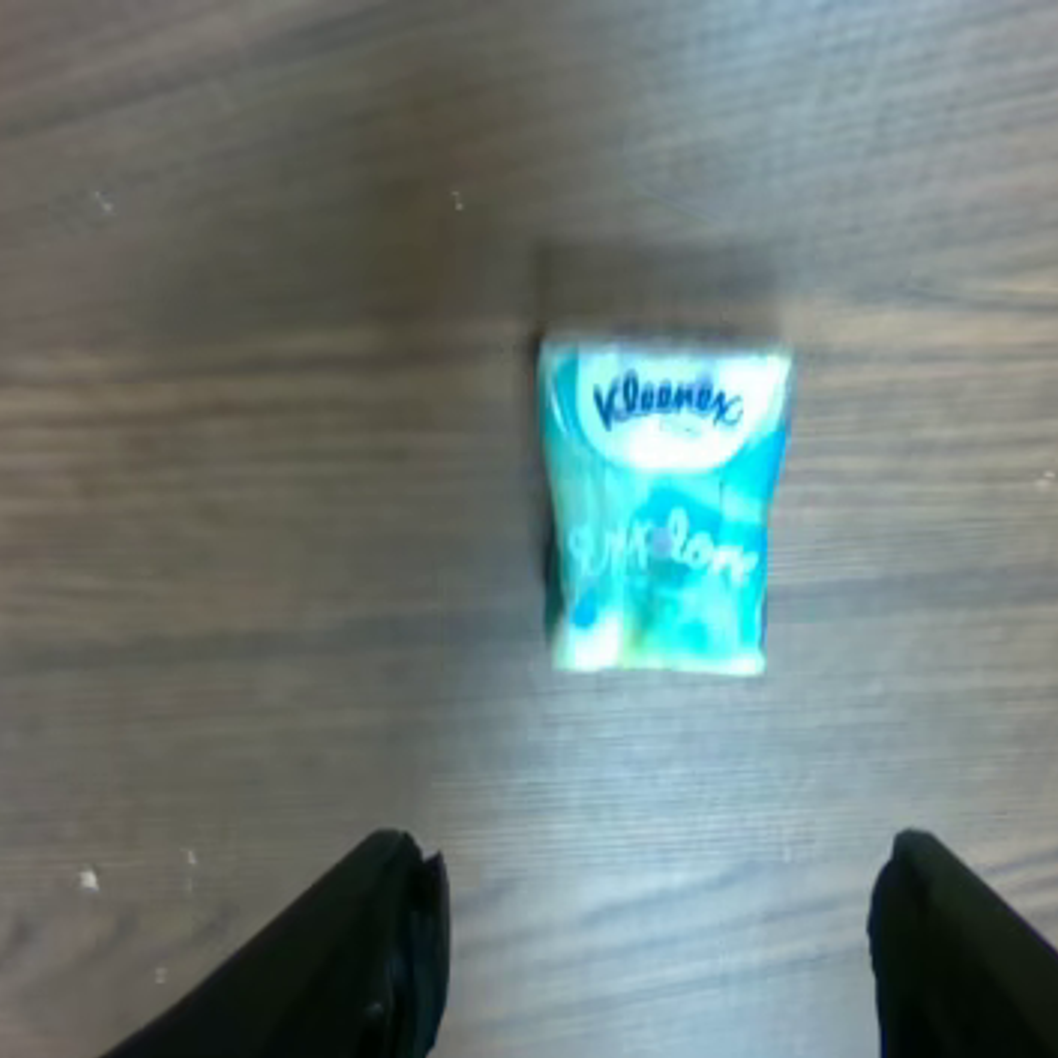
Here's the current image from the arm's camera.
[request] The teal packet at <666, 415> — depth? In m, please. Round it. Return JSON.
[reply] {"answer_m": 0.19}
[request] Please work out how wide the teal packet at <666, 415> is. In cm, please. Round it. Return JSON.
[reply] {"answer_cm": 4}
